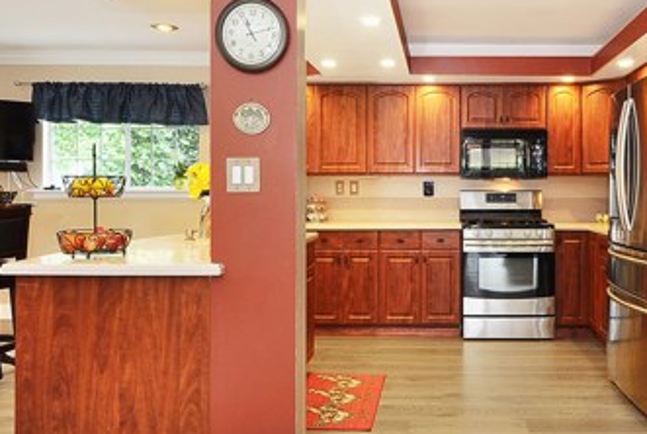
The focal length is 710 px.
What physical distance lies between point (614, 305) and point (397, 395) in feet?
4.50

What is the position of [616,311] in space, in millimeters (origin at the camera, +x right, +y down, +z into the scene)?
(1701, 544, 4119)

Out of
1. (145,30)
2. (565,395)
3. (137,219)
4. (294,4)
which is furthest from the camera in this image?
(137,219)

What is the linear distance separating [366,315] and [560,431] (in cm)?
250

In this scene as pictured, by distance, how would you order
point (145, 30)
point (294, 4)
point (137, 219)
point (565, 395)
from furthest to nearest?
point (137, 219) → point (145, 30) → point (565, 395) → point (294, 4)

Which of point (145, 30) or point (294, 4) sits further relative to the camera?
point (145, 30)

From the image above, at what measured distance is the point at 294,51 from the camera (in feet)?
8.65

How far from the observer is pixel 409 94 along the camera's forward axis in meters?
6.18

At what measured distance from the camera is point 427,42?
5.72 meters

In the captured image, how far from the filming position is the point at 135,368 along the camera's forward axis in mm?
2769

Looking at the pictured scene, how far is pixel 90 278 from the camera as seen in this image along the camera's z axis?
2.76 m

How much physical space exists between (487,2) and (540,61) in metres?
1.56

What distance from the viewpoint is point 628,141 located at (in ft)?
12.6

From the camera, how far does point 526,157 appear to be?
20.0ft

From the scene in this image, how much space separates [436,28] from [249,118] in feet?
9.72

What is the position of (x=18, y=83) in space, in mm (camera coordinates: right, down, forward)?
(-2713, -1204, 6400)

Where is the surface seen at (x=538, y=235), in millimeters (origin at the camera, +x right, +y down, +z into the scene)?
(1734, 144, 5701)

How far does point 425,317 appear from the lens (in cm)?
591

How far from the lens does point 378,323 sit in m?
5.94

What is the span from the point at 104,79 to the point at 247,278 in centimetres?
435

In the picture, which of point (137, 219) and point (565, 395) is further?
point (137, 219)

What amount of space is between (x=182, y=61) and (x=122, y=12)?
1522mm

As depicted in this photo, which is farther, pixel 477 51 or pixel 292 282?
pixel 477 51
